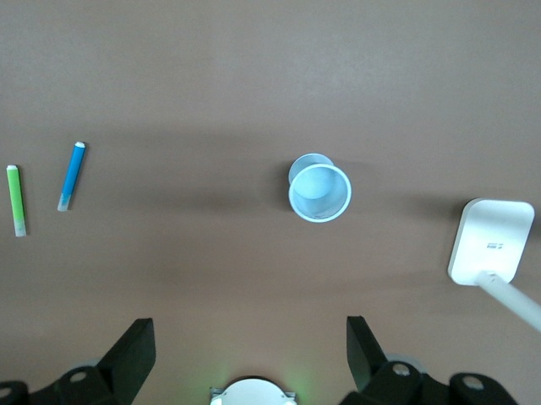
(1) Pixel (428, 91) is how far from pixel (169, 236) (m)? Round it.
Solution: 0.51 m
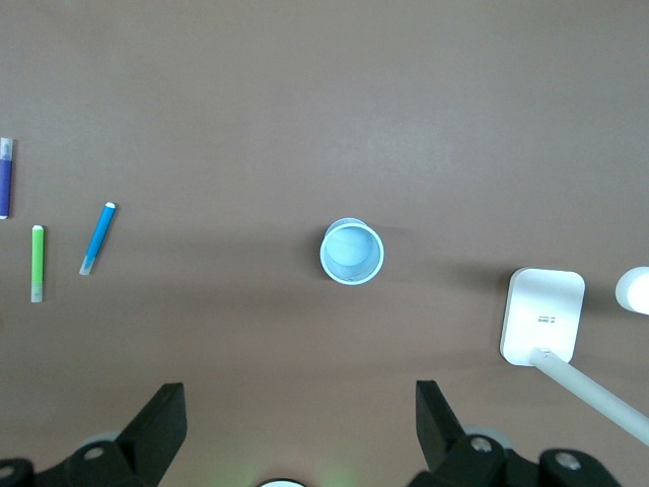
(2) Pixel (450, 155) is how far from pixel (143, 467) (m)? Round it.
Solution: 0.61 m
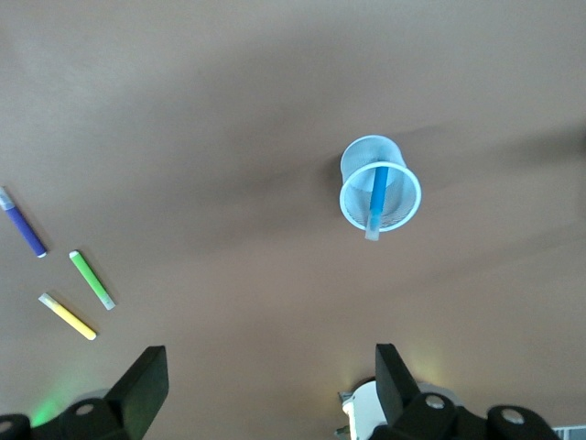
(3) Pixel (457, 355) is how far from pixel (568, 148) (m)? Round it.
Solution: 0.41 m
